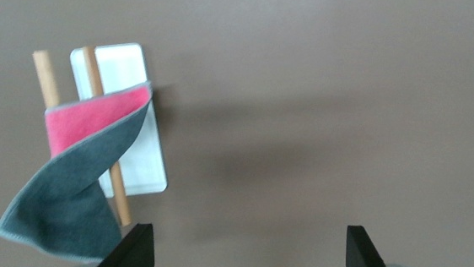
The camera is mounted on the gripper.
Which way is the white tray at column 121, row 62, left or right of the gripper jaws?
For the white tray at column 121, row 62, it's left.

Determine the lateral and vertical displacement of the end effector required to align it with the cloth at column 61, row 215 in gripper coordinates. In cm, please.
Go 23.4 centimetres left and 8.1 centimetres down.

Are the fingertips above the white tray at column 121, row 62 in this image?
No.

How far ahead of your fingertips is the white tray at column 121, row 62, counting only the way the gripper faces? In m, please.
0.338 metres.

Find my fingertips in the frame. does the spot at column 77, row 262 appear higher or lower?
In the frame, the spot at column 77, row 262 appears lower than the fingertips.

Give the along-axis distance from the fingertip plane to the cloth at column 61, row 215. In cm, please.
I'd say 20.3 centimetres.

